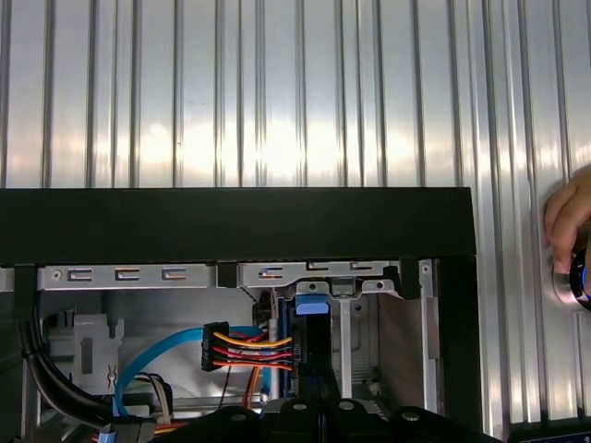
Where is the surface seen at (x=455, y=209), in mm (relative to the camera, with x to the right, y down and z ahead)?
(81, -8, 184)

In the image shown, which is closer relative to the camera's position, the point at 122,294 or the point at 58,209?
the point at 58,209

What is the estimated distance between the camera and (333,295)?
0.630ft

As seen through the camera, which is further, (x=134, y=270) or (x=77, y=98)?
(x=77, y=98)

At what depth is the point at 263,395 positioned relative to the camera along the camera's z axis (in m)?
0.269

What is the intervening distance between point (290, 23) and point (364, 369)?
0.347 m

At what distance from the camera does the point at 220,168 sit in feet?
1.153

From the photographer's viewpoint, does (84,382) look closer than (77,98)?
Yes

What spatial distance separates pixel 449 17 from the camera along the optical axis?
0.380 meters

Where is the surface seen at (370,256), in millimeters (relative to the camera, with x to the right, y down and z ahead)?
(37, 15, 180)

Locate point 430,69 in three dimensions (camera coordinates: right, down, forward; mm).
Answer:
(140, -162, 375)

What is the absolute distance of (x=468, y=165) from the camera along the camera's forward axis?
372mm

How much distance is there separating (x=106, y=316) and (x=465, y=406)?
0.823 feet

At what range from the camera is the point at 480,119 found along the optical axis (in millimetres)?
375

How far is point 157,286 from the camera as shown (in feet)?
0.575

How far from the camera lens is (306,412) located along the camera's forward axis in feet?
0.351

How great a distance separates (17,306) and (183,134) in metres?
0.221

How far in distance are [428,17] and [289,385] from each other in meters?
0.382

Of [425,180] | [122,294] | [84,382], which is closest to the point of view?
[84,382]

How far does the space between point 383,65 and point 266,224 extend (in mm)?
274

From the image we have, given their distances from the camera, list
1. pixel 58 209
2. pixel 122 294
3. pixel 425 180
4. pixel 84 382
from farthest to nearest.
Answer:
1. pixel 425 180
2. pixel 122 294
3. pixel 84 382
4. pixel 58 209

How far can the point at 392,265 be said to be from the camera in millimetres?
187
